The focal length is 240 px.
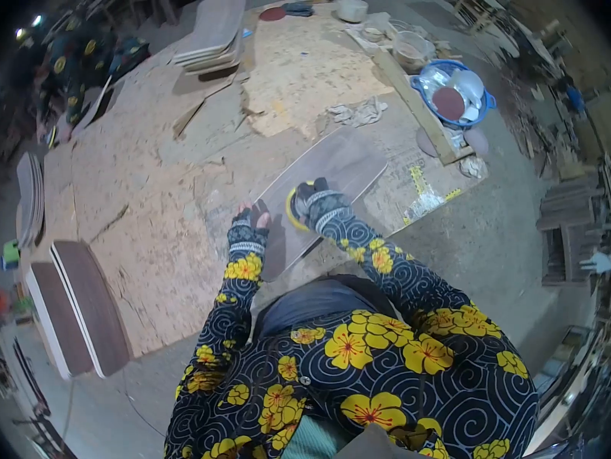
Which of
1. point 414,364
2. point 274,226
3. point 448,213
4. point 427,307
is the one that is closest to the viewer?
point 414,364

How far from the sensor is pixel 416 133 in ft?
2.251

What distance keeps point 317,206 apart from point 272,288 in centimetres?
29.2

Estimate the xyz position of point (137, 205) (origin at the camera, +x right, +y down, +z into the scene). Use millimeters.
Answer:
(-554, -88, 631)

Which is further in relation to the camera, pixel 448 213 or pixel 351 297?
pixel 448 213

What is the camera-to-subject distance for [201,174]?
64.2 centimetres

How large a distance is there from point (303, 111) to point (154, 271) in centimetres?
68.1

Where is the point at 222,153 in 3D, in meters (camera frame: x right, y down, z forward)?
(-0.246, -0.229, 0.645)

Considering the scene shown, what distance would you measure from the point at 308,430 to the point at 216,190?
0.621 metres

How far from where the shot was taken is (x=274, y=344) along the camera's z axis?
0.947 ft

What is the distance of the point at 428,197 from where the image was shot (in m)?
0.671

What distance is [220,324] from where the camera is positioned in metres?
0.385

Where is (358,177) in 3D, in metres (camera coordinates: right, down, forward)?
(0.140, -0.137, 0.599)

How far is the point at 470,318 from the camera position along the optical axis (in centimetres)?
23.0

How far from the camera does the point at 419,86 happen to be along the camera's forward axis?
604 millimetres

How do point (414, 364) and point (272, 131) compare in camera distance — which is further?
point (272, 131)

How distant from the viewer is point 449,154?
62.8 centimetres

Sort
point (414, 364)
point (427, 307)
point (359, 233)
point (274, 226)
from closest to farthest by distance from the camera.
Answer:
point (414, 364), point (427, 307), point (359, 233), point (274, 226)

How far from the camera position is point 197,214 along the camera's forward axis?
639 mm

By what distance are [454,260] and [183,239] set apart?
1684mm

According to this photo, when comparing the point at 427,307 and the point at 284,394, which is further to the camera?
the point at 427,307

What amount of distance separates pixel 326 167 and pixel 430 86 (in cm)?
48.6

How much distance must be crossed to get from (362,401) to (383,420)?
1.20 inches
